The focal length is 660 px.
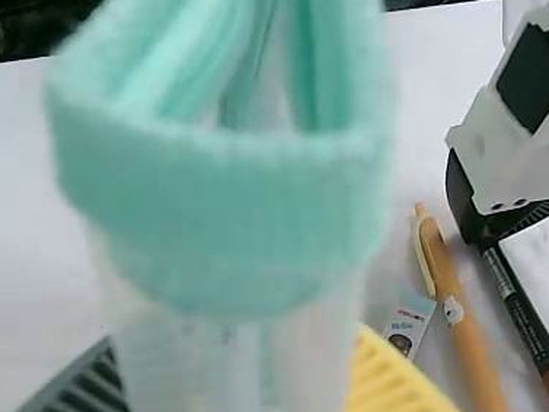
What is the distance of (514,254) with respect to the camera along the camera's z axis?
1.081 ft

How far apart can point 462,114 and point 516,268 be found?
0.129 meters

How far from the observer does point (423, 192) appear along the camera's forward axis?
362 mm

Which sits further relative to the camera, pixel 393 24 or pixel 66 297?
pixel 393 24

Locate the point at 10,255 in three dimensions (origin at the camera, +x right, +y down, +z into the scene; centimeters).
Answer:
(-13.2, 2.5, 32.6)

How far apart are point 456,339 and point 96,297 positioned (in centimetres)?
16.3

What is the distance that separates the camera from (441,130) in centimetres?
40.4

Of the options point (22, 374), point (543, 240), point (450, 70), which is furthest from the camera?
point (450, 70)

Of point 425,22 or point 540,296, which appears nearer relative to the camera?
point 540,296

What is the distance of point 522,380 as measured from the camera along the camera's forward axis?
27.7 centimetres

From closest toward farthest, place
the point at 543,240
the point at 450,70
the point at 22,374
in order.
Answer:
the point at 22,374
the point at 543,240
the point at 450,70

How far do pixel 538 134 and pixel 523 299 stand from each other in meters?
0.092

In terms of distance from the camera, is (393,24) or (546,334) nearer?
(546,334)

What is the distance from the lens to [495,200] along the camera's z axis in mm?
263

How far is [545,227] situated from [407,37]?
0.203 metres

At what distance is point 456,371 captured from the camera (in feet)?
0.918

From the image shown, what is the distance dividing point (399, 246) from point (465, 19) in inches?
10.02

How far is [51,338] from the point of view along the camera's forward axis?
29.0 cm

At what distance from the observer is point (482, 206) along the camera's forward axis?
271 mm

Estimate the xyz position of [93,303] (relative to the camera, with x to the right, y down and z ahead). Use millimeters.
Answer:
(-84, 45, 304)

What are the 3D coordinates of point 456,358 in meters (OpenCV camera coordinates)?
(0.077, 0.065, 0.284)

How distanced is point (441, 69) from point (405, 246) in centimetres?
17.5

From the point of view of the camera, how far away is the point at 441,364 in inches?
11.07
